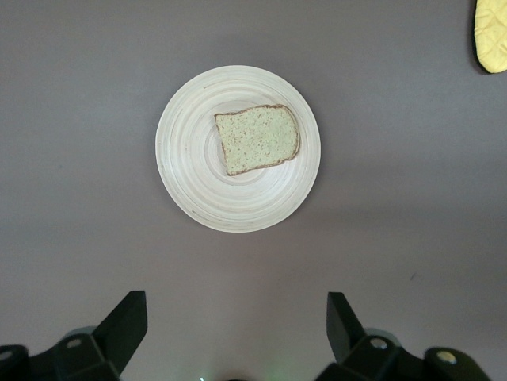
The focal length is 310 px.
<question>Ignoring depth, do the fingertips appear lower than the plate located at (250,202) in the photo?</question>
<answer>yes</answer>
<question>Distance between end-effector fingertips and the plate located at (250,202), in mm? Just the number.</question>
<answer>439</answer>
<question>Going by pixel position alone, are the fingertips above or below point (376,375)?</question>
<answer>above</answer>
